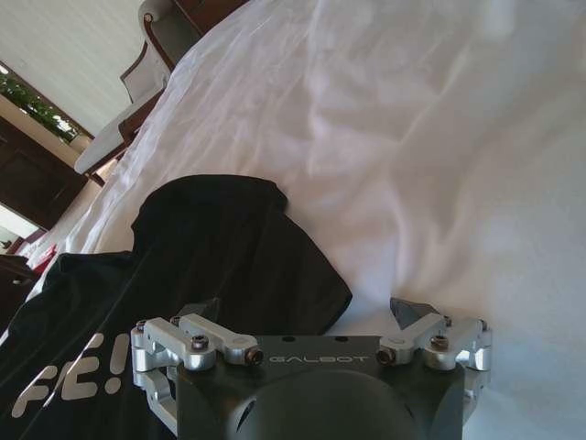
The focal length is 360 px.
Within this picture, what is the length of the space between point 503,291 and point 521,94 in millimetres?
146

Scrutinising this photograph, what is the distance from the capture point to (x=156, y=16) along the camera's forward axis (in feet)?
8.194

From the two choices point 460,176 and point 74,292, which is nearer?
point 460,176

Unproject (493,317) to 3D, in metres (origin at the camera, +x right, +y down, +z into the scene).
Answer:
(0.099, 0.046, 0.170)

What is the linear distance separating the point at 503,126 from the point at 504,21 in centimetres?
12.8

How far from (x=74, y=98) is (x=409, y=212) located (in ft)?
14.703

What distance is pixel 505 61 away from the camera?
26.8cm

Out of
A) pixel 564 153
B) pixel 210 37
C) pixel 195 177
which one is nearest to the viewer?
pixel 564 153

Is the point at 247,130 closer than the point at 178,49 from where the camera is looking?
Yes

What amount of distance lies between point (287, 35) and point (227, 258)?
1.713 feet

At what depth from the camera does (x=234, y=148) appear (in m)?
0.494

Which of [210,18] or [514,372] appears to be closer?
[514,372]

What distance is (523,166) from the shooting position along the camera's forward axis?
0.205 meters

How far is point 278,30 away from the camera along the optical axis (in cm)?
74.1

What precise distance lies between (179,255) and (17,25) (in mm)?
4224

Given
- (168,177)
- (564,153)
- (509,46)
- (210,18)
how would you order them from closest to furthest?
(564,153) → (509,46) → (168,177) → (210,18)

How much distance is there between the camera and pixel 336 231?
10.97 inches

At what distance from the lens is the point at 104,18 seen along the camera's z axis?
3.203m

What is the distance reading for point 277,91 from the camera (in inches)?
20.63

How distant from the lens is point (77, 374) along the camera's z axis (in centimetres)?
32.3

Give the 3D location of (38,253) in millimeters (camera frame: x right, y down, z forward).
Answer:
(-2699, 339, 3857)

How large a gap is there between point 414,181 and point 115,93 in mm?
4171

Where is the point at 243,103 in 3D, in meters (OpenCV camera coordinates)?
(-0.074, -0.195, 0.587)
